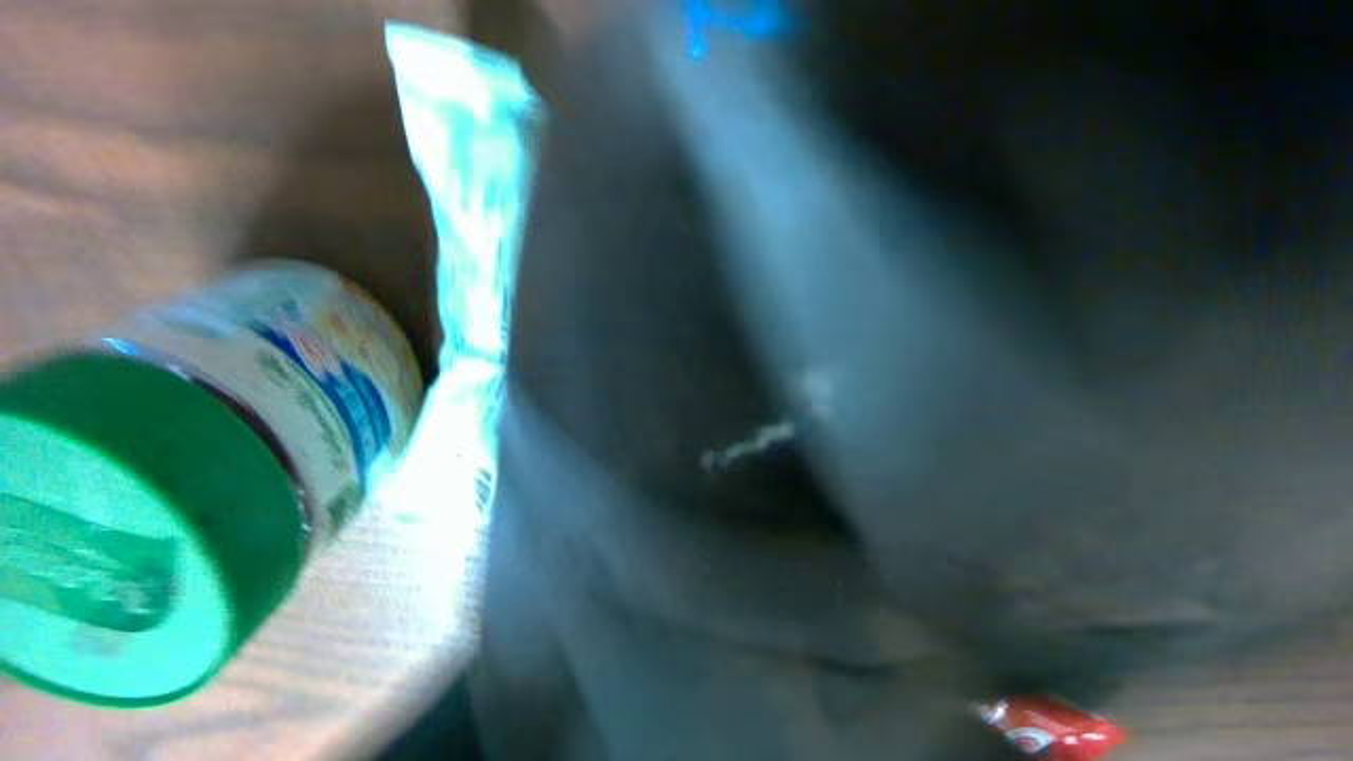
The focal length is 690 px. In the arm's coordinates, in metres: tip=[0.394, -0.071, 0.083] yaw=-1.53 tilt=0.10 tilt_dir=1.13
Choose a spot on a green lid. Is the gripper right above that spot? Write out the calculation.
Green lid: at (153, 521)
Going straight down, the gripper lands at: (702, 383)
Error right in the picture ≈ -0.086 m
Error up in the picture ≈ 0.005 m, ignoring height (the point only appears below the landing spot because of the viewpoint)
Picture right, in the arm's axes = (cos(yaw), sin(yaw)) = (cos(-1.53), sin(-1.53)) = (0.041, -0.999)
Picture up, in the arm's axes = (-sin(yaw), cos(yaw)) = (0.999, 0.041)
Move = error right × picture right + error up × picture up = -0.086 × (0.041, -0.999) + 0.005 × (0.999, 0.041) = (0.001, 0.086) m
Target = tip + move = (0.394, -0.071) + (0.001, 0.086) = (0.395, 0.015) m
Length of the move = √(0.001² + 0.086²) = 0.086 m
Lined up (within 0.02 m)? 0.086 ≥ 0.02, so no
